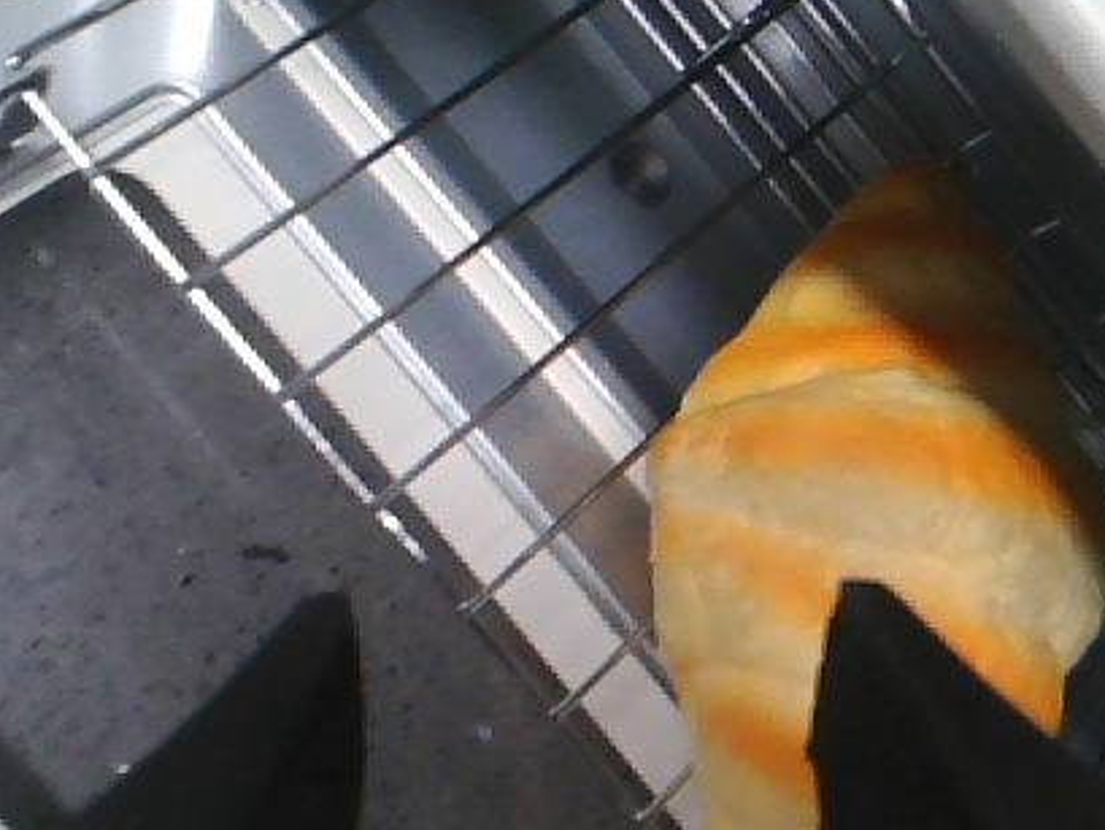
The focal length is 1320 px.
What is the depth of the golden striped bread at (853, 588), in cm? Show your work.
Physical size ≈ 7.2 cm
Endpoints: (660, 629), (1104, 535)
Size in the image = √((1104 − 660)² + (629 − 535)²) = 454 px
Depth = focal length × physical size ÷ size in the image = 1320 × 7.2 ÷ 454 = 20.9 cm
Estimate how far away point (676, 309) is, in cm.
28.4
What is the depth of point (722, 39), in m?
0.312
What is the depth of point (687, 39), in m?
0.308
